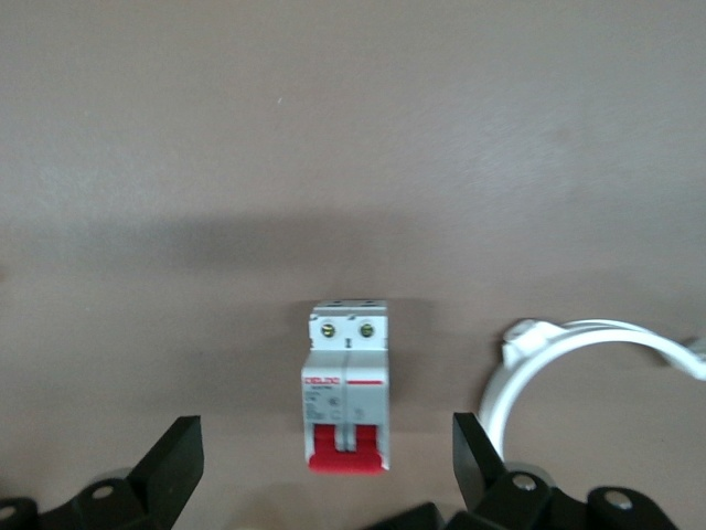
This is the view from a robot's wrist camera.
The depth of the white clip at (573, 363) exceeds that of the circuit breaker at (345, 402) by 54 mm.
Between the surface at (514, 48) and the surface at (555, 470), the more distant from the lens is the surface at (555, 470).
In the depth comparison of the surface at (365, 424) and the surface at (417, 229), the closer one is the surface at (365, 424).
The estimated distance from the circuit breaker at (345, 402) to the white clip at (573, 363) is 134 mm.
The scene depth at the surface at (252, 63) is 218 mm.
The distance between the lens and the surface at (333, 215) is 228 mm.
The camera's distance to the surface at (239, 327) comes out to 242 mm.
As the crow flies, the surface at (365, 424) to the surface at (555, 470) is 136 mm.
